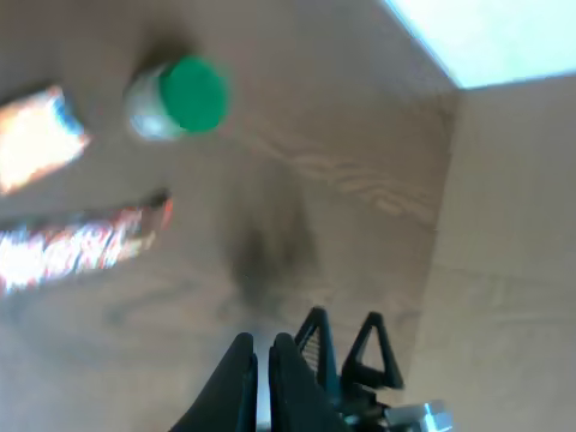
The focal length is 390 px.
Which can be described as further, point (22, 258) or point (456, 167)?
point (456, 167)

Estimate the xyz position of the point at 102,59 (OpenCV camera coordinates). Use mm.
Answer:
(-179, -151, 362)

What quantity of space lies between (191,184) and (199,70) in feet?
0.459

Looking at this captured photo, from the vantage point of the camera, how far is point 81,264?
0.363 m

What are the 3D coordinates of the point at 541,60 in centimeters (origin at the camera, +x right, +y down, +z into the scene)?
(49.9, -30.7, 80.1)

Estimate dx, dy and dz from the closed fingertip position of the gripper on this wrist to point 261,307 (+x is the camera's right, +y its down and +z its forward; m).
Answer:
(-0.030, 0.093, 0.442)

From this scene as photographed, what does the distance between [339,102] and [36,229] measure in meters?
0.466

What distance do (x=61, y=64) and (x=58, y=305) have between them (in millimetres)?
223

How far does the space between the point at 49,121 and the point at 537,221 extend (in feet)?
2.766

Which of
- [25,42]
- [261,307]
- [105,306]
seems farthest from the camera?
[261,307]

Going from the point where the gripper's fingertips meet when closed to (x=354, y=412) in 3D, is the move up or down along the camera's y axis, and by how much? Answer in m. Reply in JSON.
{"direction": "down", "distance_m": 0.139}

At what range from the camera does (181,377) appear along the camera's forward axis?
0.454 m

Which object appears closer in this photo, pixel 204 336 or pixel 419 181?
pixel 204 336

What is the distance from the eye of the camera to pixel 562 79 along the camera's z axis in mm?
814

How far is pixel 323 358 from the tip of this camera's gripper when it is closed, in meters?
0.261

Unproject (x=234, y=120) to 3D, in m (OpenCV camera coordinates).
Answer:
(-0.067, -0.118, 0.481)

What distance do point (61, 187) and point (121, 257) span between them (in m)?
0.091

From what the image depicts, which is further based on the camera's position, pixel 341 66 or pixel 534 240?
pixel 534 240

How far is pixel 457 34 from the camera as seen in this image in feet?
2.511

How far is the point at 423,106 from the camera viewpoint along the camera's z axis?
0.823m

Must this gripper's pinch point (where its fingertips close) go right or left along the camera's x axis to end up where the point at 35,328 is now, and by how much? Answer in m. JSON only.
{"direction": "left", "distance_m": 0.224}

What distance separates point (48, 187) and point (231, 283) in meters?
0.242

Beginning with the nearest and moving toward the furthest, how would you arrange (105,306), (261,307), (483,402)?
1. (105,306)
2. (261,307)
3. (483,402)

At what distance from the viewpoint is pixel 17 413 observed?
333 mm

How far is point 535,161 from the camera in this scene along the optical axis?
816 mm

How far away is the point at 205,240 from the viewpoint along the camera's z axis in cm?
46.4

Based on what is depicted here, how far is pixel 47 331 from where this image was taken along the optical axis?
1.136ft
